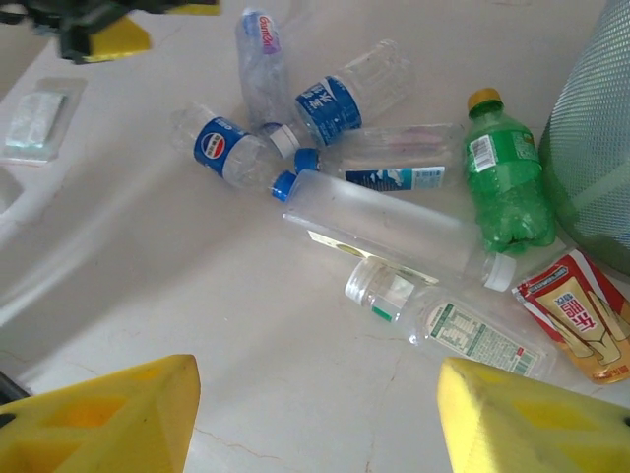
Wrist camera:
Where, right or left, would the white-labelled bottle at x=463, y=330 be in a top-bottom flipped copy of the picture? Answer: right
Suppose someone nudged the white-labelled bottle at x=463, y=330 closer to the gripper. In the camera's view, would it shift left or right? Answer: left
Sideways bump of the green bottle at x=502, y=182 with the gripper: leading edge is right or left, camera view? Answer: right
After mirroring the image top-to-bottom, is the green bottle at x=502, y=182 on the right or left side? Answer: right
